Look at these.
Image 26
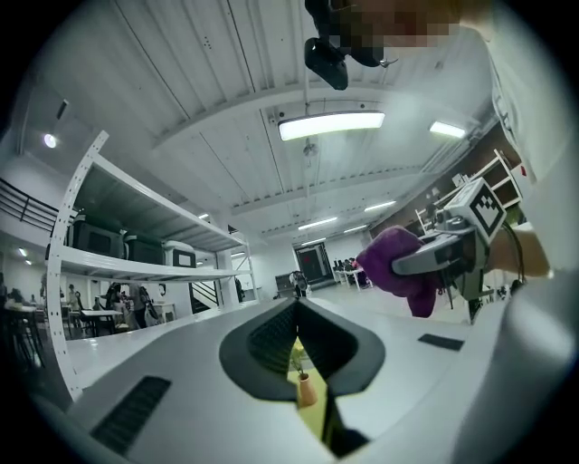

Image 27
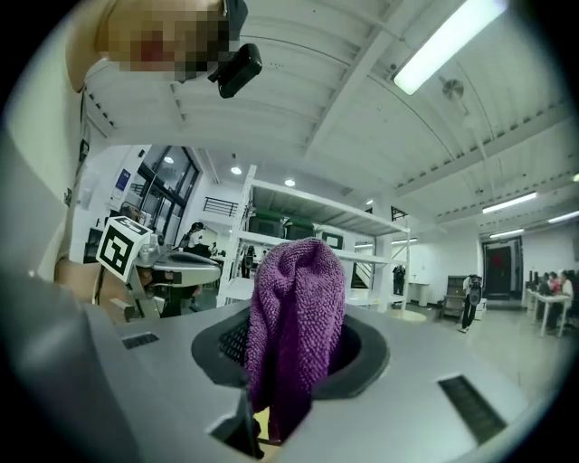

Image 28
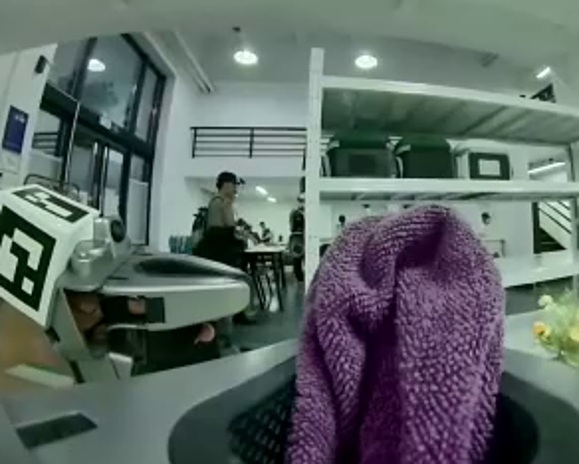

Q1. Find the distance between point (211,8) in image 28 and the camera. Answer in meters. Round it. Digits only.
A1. 1.7

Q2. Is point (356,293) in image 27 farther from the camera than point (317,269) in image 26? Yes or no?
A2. No.

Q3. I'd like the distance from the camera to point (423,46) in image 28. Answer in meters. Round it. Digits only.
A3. 4.6

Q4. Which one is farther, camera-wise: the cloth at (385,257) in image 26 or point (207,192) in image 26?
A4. point (207,192) in image 26

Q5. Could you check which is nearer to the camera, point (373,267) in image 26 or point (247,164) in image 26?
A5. point (373,267) in image 26

